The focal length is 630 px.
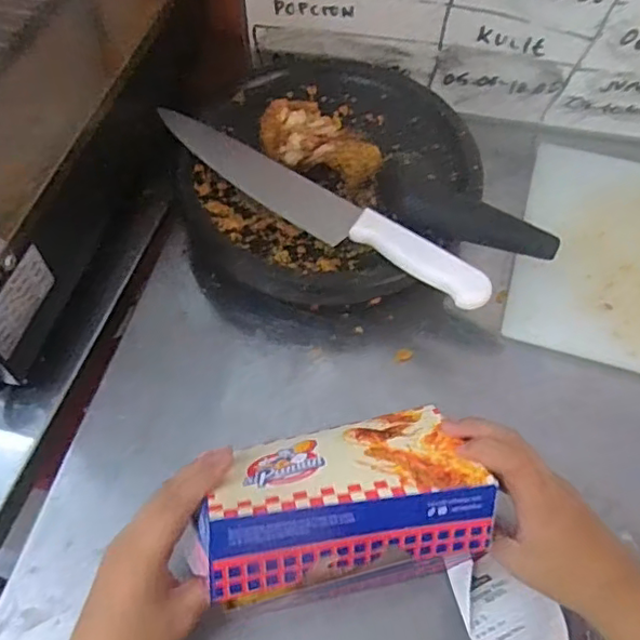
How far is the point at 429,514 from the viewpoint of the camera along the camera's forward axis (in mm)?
384

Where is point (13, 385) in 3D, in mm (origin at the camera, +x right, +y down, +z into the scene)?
(-257, 55, 529)

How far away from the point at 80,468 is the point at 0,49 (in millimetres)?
320

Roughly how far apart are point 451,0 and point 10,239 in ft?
1.473

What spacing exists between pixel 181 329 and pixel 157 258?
8.1 centimetres

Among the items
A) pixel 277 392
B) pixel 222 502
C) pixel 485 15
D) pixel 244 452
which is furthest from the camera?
pixel 485 15

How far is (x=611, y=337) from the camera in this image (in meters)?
0.564

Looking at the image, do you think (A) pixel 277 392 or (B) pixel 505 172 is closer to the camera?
(A) pixel 277 392

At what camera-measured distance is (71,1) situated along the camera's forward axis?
497 mm

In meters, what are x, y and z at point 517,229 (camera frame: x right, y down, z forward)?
(0.166, -0.076, 0.529)

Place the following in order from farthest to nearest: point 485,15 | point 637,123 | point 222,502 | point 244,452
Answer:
point 637,123 → point 485,15 → point 244,452 → point 222,502

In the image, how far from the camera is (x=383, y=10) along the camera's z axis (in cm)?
62.1

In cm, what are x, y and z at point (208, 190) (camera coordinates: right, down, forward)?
(-10.5, -12.1, 58.9)

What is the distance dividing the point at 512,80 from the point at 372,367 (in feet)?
1.161

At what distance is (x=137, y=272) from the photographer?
59.6 centimetres

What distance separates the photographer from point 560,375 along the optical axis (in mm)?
545

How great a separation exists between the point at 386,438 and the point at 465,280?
0.500ft

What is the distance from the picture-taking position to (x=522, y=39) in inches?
24.36

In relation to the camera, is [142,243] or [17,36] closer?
[17,36]

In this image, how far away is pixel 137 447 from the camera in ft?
1.705

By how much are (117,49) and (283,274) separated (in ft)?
0.807

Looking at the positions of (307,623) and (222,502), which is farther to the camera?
(307,623)

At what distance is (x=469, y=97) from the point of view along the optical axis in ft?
2.289
